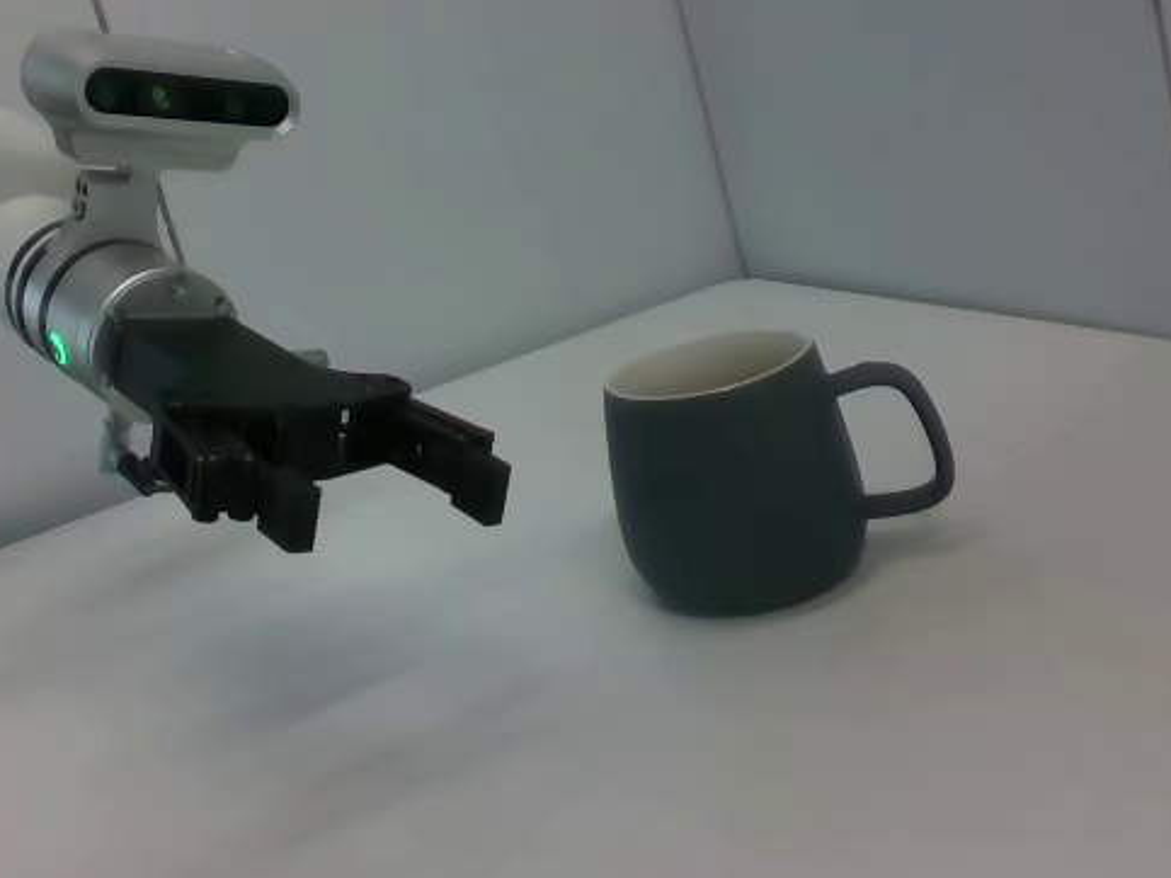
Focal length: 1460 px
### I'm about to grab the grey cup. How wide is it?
133 mm

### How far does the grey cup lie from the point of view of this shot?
524 mm

